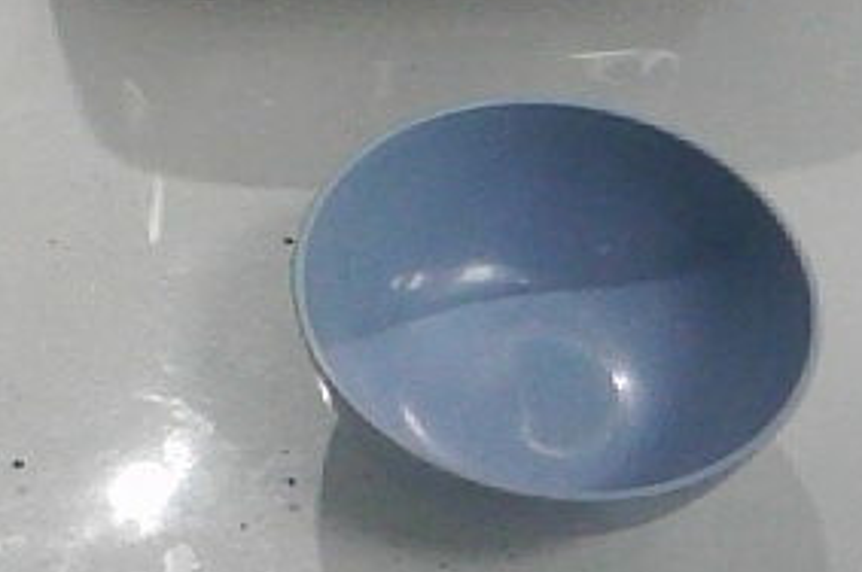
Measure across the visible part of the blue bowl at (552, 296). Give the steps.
True span ≈ 13.3 cm
Edge pixels: (296, 302), (814, 302)
Span in the image = 814 − 296 = 518 px
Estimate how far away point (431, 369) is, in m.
0.439
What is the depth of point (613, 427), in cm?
42.6
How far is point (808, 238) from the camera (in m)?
0.470
